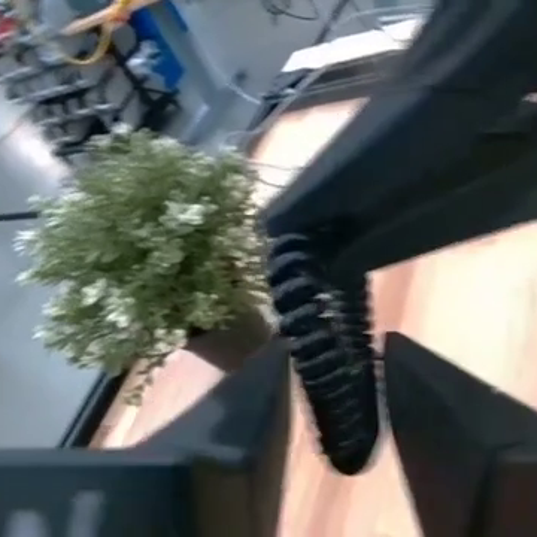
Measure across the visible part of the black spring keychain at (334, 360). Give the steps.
Real size ≈ 4.3 cm
Edges: (306, 234), (359, 470)
Apparent size = √((359 - 306)² + (470 - 234)²) = 242 px
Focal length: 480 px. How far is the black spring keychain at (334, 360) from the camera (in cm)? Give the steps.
Depth = focal length × real size / apparent size = 480 × 4.3 / 242 = 8.5 cm
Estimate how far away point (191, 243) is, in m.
0.33
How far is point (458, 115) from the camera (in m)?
0.08
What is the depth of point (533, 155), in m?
0.09
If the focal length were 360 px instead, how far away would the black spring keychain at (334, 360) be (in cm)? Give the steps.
Depth = focal length × real size / apparent size = 360 × 4.3 / 242 = 6.4 cm
